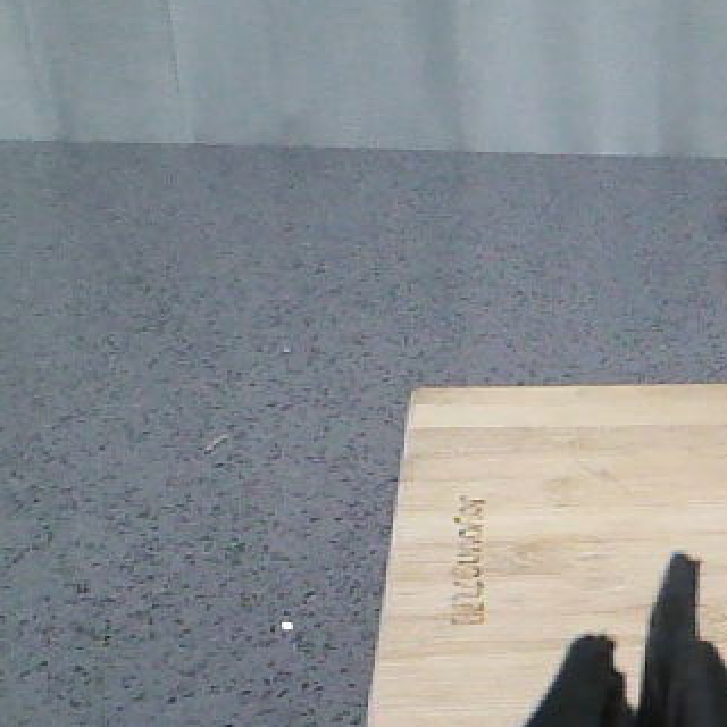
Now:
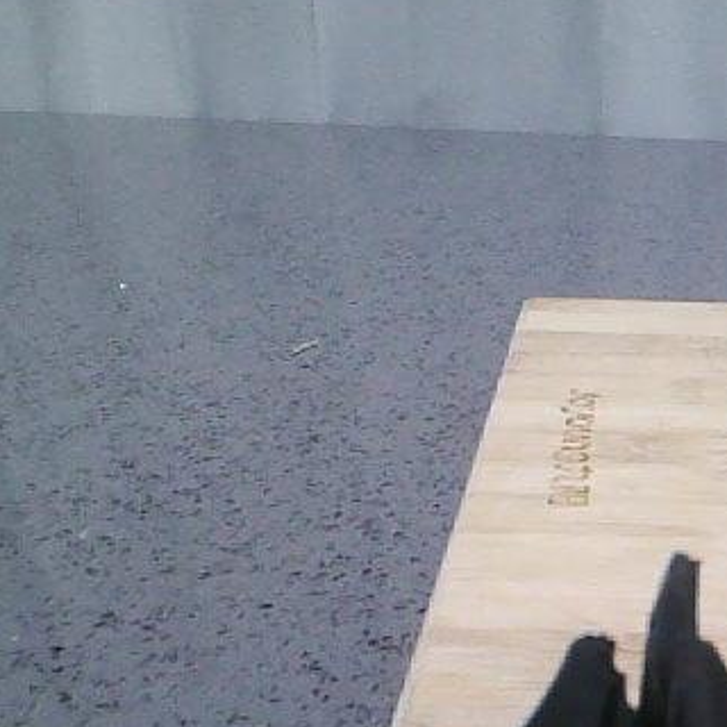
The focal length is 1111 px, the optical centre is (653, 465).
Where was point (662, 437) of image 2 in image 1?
[539, 545]
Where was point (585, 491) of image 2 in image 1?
[480, 609]
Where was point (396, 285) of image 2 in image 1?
[289, 360]
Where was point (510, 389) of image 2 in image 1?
[408, 499]
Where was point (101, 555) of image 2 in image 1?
[79, 686]
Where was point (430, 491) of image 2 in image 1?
[348, 598]
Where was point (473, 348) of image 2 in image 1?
[368, 434]
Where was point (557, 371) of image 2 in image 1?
[447, 476]
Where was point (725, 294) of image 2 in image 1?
[587, 357]
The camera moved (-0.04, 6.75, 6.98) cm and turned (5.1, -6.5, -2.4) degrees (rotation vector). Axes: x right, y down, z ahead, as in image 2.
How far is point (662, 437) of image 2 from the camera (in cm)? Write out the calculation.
Match in image 1: (539, 545)
Lens distortion: small
With the camera's turn undone = (539, 545) rotated by (-5.1, 6.5, 2.4) degrees = (660, 642)
Shift in y = 642 − 437 = 205 px
Pixels from centre = 642 − 465 = 177 px
Depth = (focal length × move down − pixels from centre × move ahead) ÷ shift = (1111 × 6.75 − 177 × 6.98) ÷ 205 = (7499.25 − 1235.46) ÷ 205 = 6263.79 ÷ 205 = 30.6 cm
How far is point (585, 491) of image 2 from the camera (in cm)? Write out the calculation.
Match in image 1: (480, 609)
Lens distortion: small
With the camera's turn undone = (480, 609) rotated by (-5.1, 6.5, 2.4) degrees = (598, 704)
Shift in y = 704 − 491 = 213 px
Pixels from centre = 704 − 465 = 239 px
Depth = (focal length × move down − pixels from centre × move ahead) ÷ shift = (1111 × 6.75 − 239 × 6.98) ÷ 213 = (7499.25 − 1668.22) ÷ 213 = 5831.03 ÷ 213 = 27.4 cm
